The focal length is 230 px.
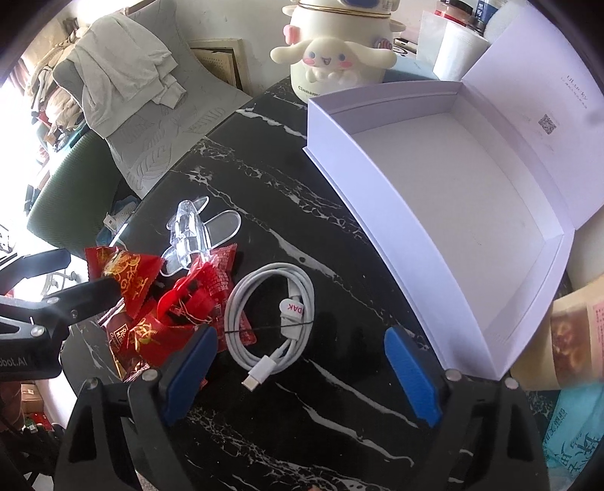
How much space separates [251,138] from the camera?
195 mm

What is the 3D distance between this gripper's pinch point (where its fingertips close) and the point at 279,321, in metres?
0.024

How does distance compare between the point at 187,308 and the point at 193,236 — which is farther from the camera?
the point at 193,236

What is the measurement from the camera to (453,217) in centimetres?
16.4

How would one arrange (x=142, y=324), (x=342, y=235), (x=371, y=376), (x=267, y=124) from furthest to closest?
(x=267, y=124) > (x=342, y=235) > (x=371, y=376) > (x=142, y=324)

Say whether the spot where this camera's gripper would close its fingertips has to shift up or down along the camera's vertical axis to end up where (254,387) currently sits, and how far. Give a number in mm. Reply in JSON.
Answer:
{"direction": "down", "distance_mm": 34}

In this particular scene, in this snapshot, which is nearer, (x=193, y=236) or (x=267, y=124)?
(x=193, y=236)

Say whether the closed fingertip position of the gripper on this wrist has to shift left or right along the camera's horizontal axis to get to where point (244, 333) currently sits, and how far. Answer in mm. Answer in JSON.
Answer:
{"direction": "left", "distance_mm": 36}

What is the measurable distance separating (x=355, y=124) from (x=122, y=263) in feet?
0.725

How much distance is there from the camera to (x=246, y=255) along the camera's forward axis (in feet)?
0.529

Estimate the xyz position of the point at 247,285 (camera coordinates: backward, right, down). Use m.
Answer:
(-0.140, -0.033, 0.015)

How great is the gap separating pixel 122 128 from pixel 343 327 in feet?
2.494

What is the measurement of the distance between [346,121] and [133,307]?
0.734ft

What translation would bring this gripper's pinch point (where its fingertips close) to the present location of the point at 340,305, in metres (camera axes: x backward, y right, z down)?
(-0.021, 0.025, -0.007)

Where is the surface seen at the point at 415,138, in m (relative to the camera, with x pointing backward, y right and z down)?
(-0.189, 0.116, -0.123)

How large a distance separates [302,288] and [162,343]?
0.307 ft

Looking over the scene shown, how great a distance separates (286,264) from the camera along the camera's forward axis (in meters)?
0.146

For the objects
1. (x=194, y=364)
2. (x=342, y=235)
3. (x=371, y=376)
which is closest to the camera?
(x=194, y=364)

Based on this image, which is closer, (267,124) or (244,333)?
(244,333)

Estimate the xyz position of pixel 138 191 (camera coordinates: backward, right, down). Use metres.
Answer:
(-0.525, -0.463, -0.200)

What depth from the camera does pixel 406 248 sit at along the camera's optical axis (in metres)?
0.125

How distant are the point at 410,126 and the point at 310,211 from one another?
15.2cm

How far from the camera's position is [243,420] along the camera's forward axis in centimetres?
12.8

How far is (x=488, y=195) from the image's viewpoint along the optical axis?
17.1cm

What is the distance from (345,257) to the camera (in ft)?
0.524

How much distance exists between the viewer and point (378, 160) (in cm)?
17.9

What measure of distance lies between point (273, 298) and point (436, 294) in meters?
0.103
